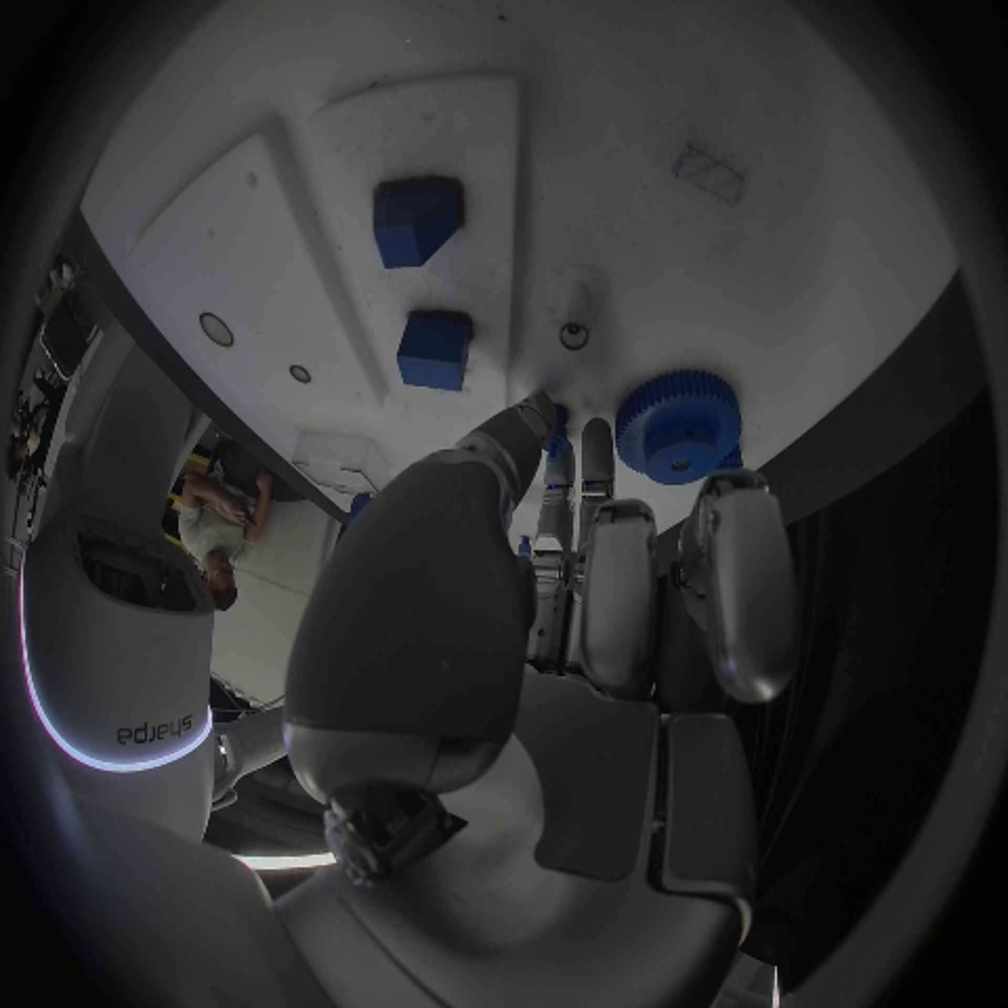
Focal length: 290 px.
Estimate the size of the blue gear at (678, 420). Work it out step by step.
True size: about 4.9 cm
Edges: (678, 370), (678, 484)
Size in pixels = 484 - 370 = 114 px
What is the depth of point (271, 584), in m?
1.632
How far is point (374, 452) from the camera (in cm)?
19.7
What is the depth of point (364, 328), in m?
0.106
